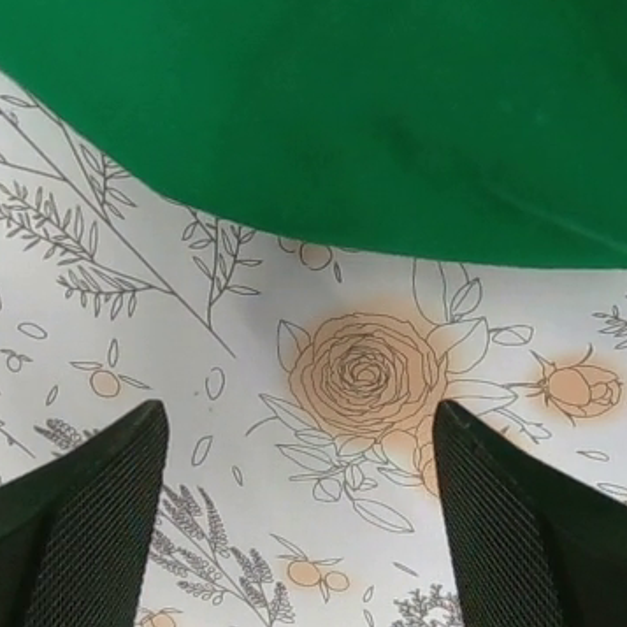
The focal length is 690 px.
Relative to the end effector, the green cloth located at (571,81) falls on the right.
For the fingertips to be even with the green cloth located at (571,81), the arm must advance 5.1 centimeters.
